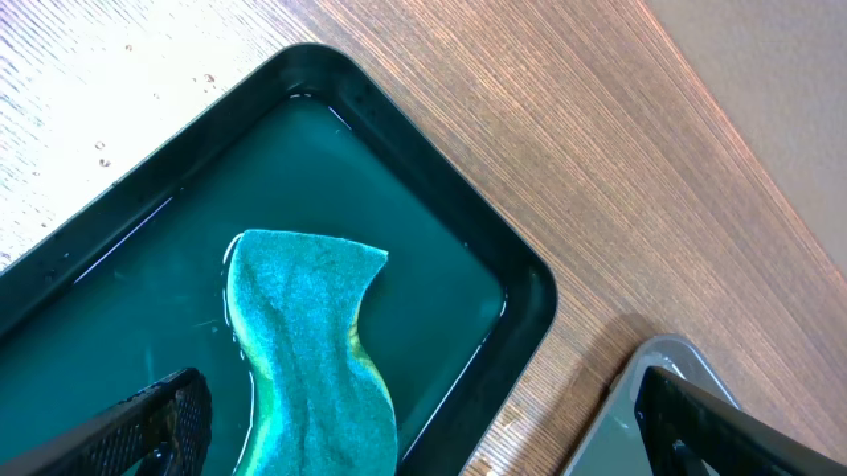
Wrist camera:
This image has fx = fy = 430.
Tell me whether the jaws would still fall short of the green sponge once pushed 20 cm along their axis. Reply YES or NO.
NO
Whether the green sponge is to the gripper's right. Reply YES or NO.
NO
